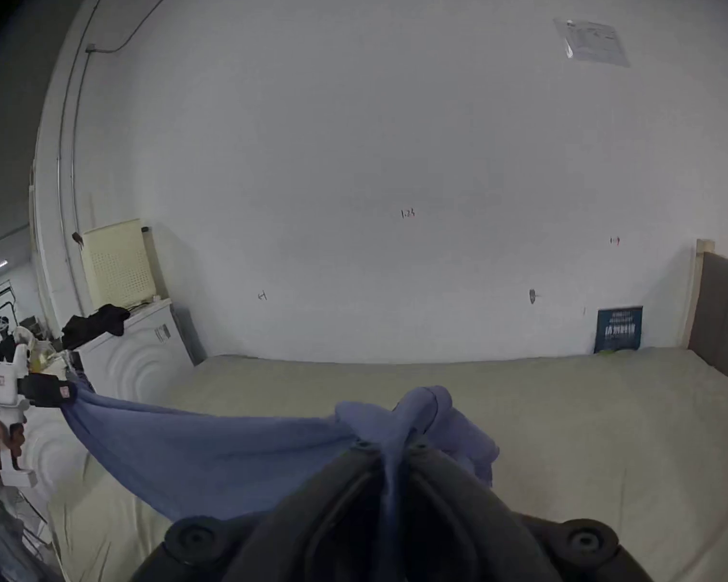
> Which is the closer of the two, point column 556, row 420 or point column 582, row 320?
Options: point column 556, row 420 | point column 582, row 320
point column 556, row 420
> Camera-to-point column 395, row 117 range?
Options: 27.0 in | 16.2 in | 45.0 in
27.0 in
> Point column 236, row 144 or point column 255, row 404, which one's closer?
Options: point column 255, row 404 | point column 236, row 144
point column 255, row 404
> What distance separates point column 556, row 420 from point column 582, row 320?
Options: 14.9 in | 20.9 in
14.9 in
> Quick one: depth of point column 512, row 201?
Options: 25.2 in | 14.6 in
25.2 in
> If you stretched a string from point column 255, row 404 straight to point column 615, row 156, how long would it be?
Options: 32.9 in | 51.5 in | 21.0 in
51.5 in
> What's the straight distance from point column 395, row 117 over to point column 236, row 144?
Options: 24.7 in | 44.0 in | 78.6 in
24.7 in
